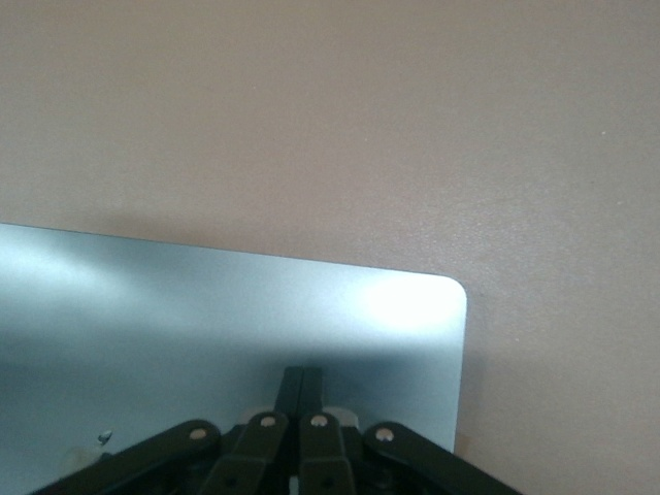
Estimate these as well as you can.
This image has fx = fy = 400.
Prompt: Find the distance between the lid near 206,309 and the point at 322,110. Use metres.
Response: ~0.109 m

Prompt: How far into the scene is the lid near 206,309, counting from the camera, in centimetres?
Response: ~17.8 cm

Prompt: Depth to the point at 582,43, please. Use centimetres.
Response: ~17.9 cm

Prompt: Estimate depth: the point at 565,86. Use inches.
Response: ~7.0 in

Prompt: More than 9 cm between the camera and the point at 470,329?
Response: Yes

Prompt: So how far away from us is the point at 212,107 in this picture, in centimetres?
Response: ~20.8 cm

